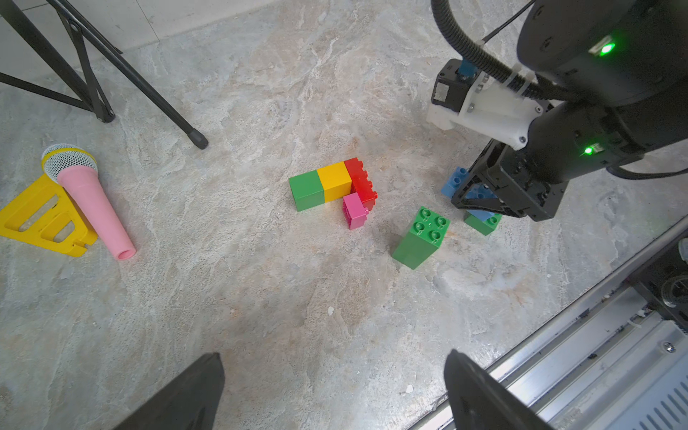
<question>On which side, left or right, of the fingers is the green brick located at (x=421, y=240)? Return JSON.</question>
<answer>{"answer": "right"}</answer>
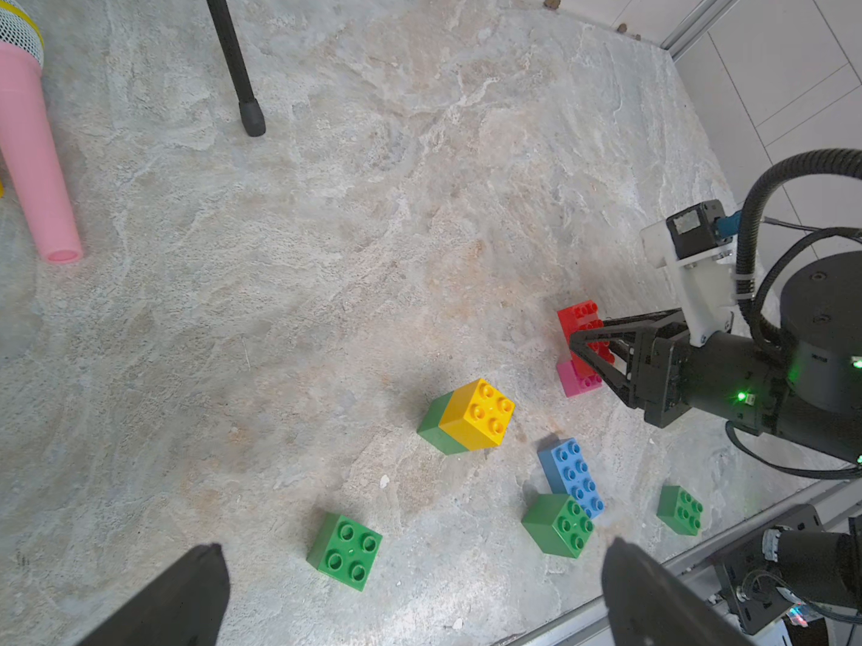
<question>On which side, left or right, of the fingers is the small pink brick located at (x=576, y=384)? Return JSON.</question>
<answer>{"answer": "right"}</answer>
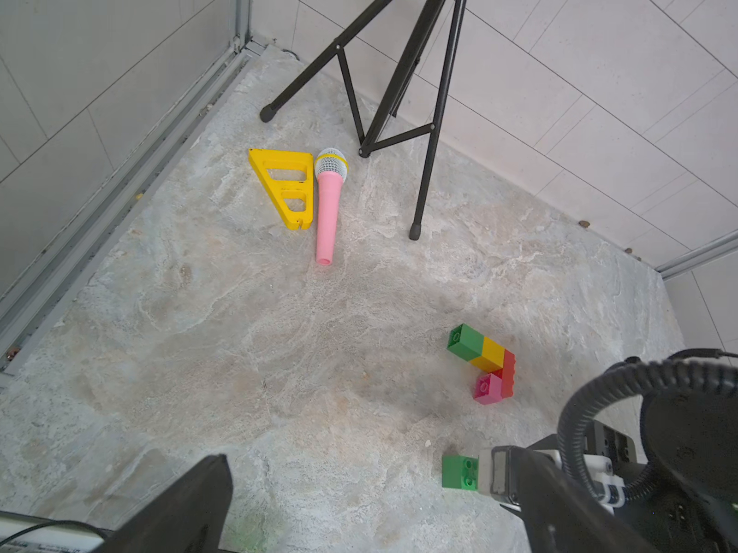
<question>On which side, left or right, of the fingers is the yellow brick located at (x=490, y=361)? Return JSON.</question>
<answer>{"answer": "right"}</answer>
